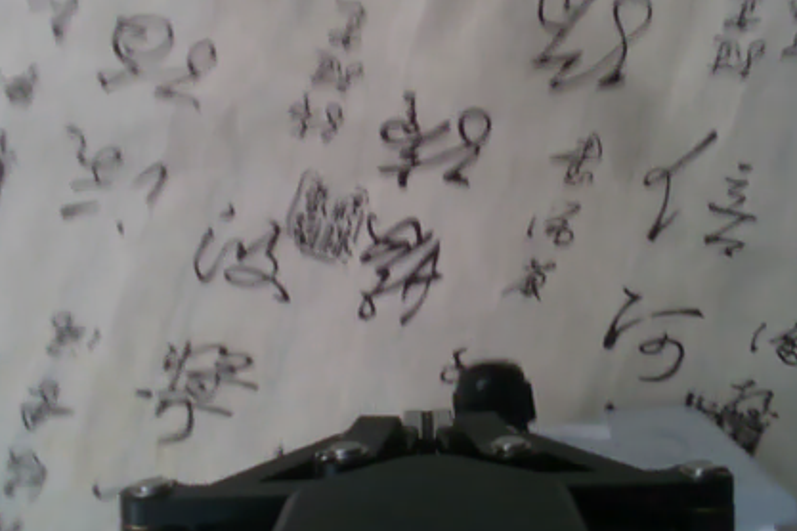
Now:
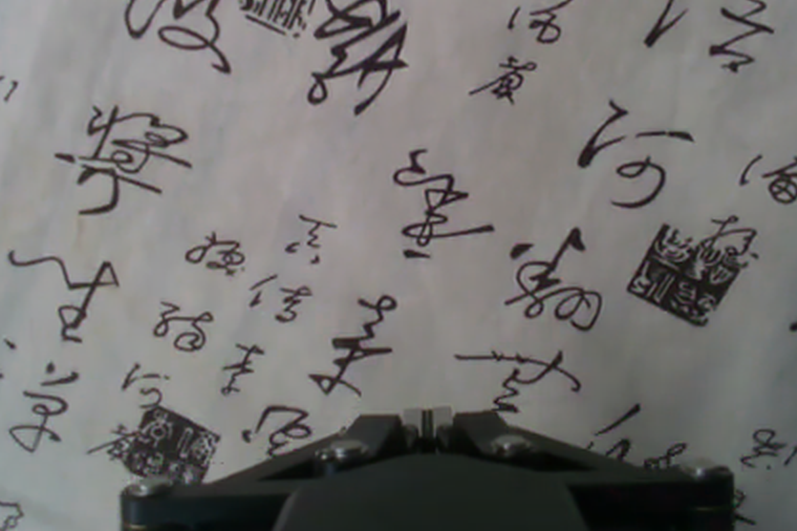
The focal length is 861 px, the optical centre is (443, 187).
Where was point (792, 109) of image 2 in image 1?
[784, 282]
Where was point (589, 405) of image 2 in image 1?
out of view
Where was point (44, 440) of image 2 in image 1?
out of view
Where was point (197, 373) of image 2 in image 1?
out of view
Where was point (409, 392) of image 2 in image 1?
out of view
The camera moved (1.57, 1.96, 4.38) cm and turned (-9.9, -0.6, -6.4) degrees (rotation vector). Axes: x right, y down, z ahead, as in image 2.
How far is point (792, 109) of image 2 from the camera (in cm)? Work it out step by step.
Match in image 1: (784, 282)
Lens distortion: small
Without the rotation = (784, 282) rotated by (9.9, 0.6, 6.4) degrees = (787, 171)
Parallax in y = 171 − 109 = 62 px
Pixels from centre = 171 − 187 = -16 px
Depth = (focal length × move down − pixels from centre × move ahead) / parallax = (861 × 1.96 − (-16) × 4.38) / 62 = (1687.56 − (-70.08)) / 62 = 1757.64 / 62 = 28.3 cm
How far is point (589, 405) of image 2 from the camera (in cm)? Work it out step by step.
Match in image 1: out of view, so can't triangulate
Depth ≈ 32.0 cm
